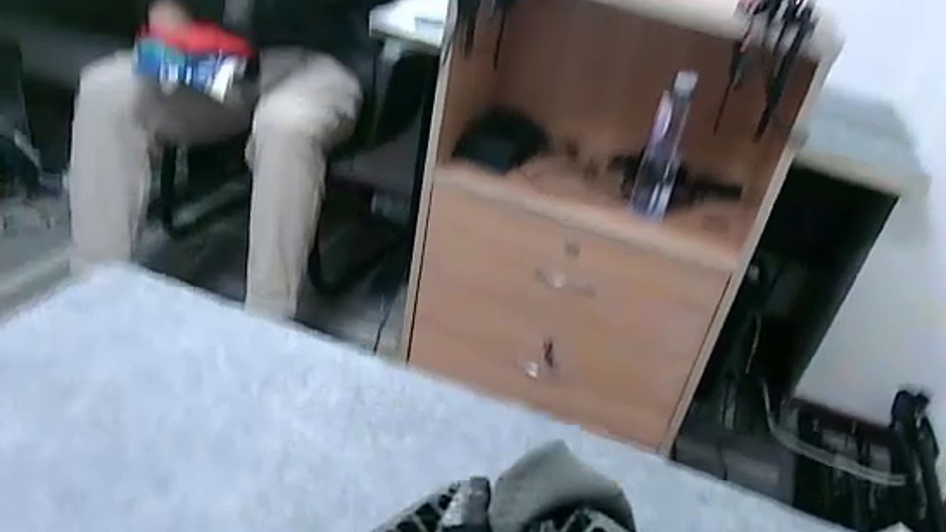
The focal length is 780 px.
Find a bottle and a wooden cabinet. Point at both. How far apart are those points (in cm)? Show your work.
Bottle: pixel (660, 147), depth ≈ 131.6 cm
Wooden cabinet: pixel (587, 285), depth ≈ 135.8 cm
Gap in the image plane ≈ 25.6 cm
Depth gap = 135.8 − 131.6 = 4.2 cm
Total distance = √(gap in the image plane² + depth gap²) = √(25.6² + 4.2²) = 25.9 cm
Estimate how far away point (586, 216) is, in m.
1.302
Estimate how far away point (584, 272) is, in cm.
134.5
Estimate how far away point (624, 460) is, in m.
0.577
